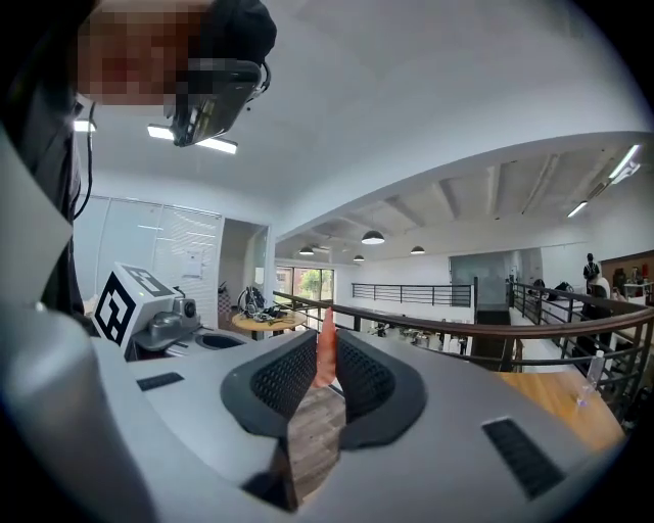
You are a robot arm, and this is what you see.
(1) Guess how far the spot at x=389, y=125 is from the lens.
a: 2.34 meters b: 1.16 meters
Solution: b
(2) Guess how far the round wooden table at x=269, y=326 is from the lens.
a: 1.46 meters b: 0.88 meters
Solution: a
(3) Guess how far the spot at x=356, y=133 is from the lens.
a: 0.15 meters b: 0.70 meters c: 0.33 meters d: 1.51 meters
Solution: d
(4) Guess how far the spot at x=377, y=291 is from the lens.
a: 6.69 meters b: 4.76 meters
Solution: a
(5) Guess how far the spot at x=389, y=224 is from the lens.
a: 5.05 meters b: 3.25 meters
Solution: a
